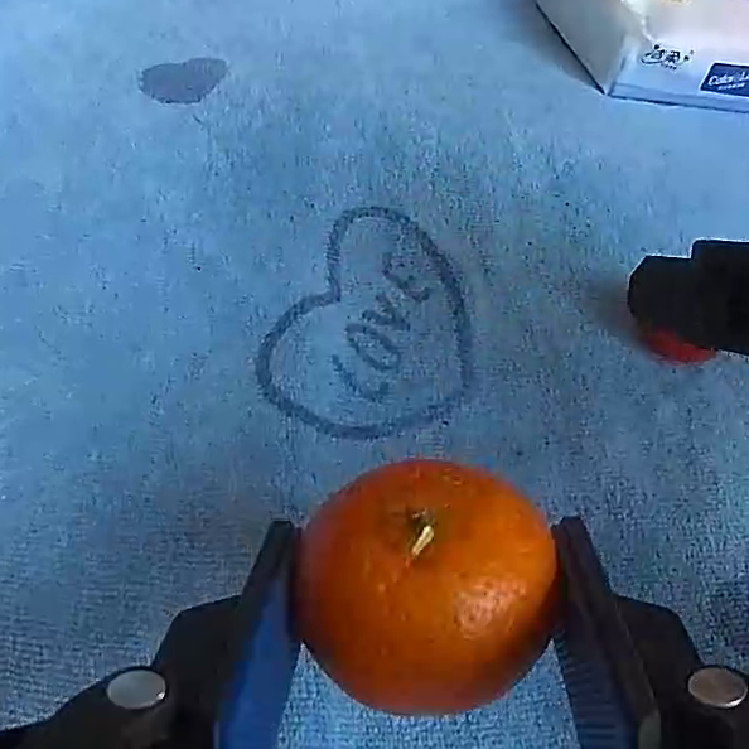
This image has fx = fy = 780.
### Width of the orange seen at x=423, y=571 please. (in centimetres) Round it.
4

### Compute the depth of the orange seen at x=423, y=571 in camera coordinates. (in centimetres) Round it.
10

